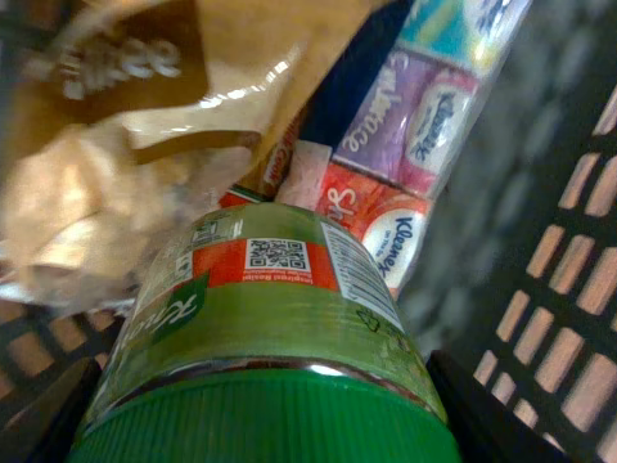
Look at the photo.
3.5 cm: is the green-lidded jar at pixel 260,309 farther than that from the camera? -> Yep.
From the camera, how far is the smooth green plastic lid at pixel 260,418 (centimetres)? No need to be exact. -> 6
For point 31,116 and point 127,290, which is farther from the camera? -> point 127,290
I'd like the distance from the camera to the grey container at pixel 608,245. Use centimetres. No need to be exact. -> 17
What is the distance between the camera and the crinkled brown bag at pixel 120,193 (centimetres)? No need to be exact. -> 15
